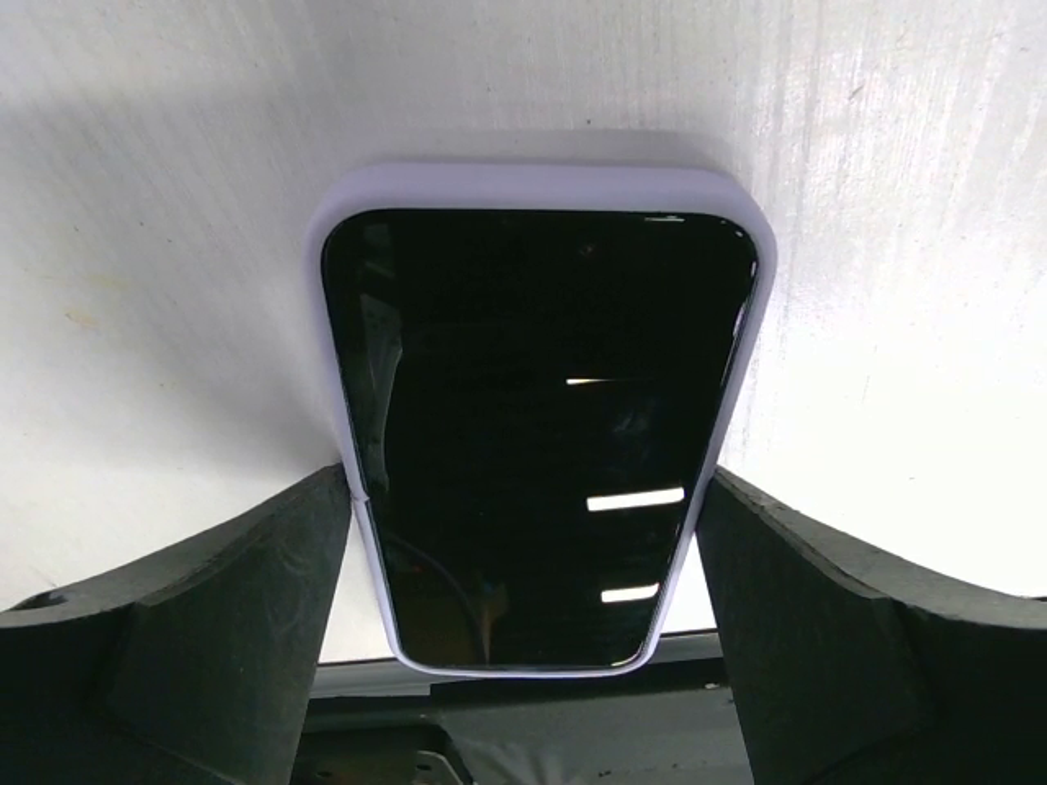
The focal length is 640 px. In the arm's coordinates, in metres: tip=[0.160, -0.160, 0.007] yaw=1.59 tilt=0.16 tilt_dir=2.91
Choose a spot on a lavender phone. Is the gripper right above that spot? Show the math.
Lavender phone: pixel (540, 434)
Where the gripper would land: (520, 476)
Offset right in the image: about 0.003 m
Offset up in the image: about 0.025 m
Image right, in the arm's axes = (cos(yaw), sin(yaw)) = (cos(1.59), sin(1.59)) = (-0.019, 1.000)
Image up, in the arm's axes = (-sin(yaw), cos(yaw)) = (-1.000, -0.019)
Move = offset right * image right + offset up * image up = 0.003 * (-0.019, 1.000) + 0.025 * (-1.000, -0.019) = (-0.025, 0.003) m
Goal = tip + move = (0.160, -0.160) + (-0.025, 0.003) = (0.135, -0.157) m
Distance to move = sqrt((-0.025)^2 + 0.003^2) = 0.025 m
Lined up (within 0.02 m)? 0.025 >= 0.02, so no
